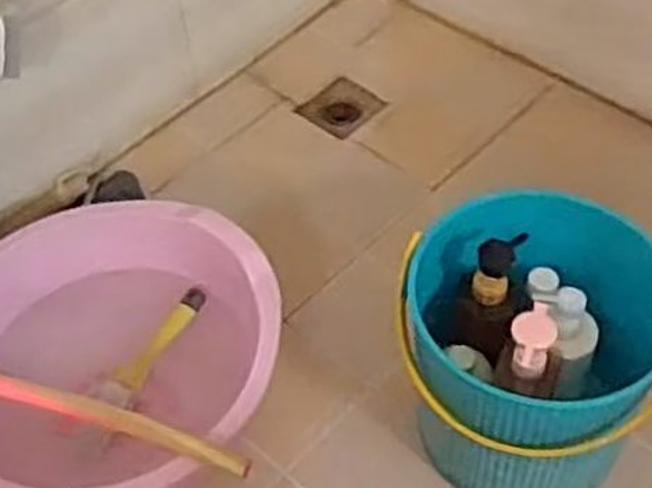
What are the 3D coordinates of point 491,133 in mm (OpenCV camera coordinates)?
(243, -162, 1391)

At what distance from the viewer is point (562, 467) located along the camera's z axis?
105.2cm

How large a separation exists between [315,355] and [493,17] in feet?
2.174

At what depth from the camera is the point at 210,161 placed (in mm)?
1406

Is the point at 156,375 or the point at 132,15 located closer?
the point at 156,375

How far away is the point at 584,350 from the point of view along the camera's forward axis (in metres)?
0.989

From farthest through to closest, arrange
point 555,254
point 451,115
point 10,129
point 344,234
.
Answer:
point 451,115, point 344,234, point 10,129, point 555,254

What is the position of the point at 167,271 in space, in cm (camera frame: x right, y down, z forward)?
(-19.1, 3.2, 113.1)

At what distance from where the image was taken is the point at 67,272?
109.5 cm

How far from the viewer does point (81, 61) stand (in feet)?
4.016

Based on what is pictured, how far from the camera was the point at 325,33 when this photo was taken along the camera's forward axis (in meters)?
1.556

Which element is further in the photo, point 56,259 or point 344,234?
point 344,234

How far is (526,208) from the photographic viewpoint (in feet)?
3.284

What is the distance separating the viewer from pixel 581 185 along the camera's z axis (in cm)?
131.7

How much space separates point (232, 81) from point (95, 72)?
275mm

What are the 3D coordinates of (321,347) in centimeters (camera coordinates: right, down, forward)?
(-0.6, 12.6, 116.1)

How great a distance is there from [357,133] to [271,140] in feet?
0.433

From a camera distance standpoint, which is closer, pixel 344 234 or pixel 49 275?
pixel 49 275

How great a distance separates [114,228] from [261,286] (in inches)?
8.41

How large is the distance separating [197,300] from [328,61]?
22.09 inches

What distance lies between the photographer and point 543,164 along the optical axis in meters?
1.347

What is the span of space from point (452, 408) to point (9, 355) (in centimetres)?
49.8

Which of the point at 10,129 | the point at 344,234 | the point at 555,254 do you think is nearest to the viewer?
the point at 555,254
